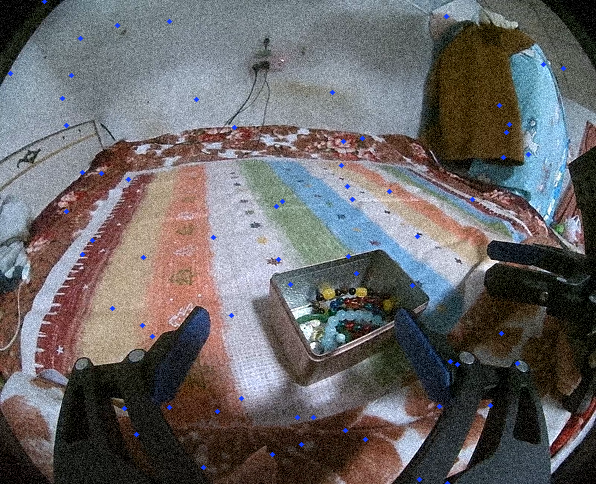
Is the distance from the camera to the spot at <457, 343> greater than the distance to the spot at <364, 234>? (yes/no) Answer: no
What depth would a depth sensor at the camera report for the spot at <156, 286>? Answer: 0.258 m
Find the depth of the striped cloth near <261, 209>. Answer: 0.488 m
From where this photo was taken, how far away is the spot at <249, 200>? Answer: 0.517 m
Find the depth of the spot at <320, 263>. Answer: 0.238 m
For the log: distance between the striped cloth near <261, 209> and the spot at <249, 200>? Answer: 0.051 m
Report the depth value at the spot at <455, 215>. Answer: 0.616 m
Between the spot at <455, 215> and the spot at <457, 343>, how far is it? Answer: 0.607 m
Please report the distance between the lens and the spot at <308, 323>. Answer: 0.250 m
